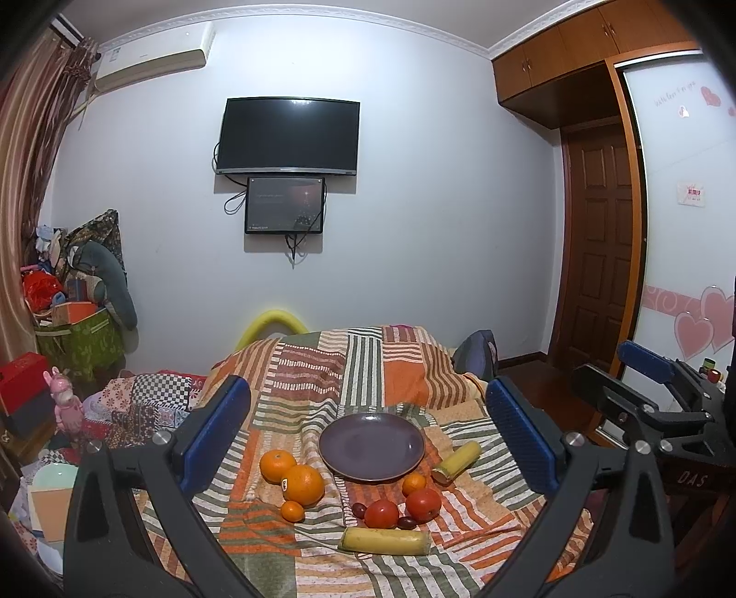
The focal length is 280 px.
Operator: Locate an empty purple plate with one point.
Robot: (371,445)
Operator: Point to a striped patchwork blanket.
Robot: (322,368)
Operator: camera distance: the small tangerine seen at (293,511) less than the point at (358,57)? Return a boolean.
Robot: true
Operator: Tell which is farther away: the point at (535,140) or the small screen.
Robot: point at (535,140)
